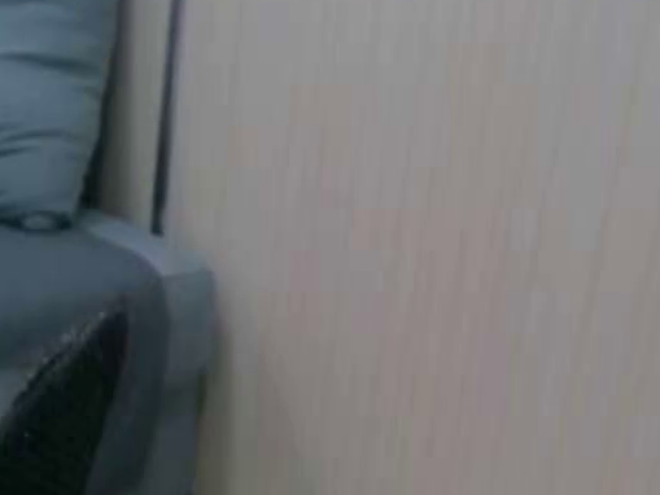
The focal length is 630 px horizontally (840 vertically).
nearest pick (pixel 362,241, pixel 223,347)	pixel 362,241
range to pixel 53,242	0.767 m
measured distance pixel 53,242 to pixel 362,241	0.370 m
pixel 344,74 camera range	0.778 m
